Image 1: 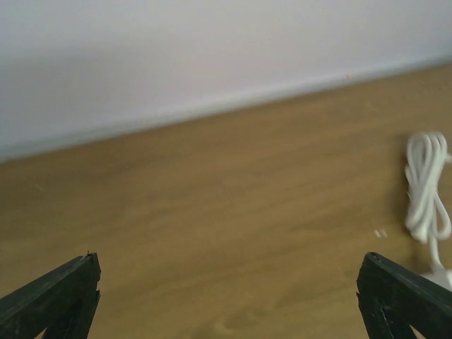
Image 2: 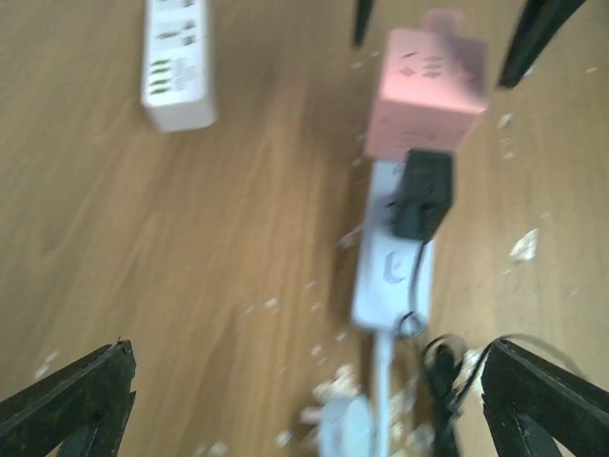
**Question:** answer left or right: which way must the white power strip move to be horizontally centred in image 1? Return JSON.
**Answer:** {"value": "left"}

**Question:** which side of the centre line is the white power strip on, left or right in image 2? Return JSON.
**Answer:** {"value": "left"}

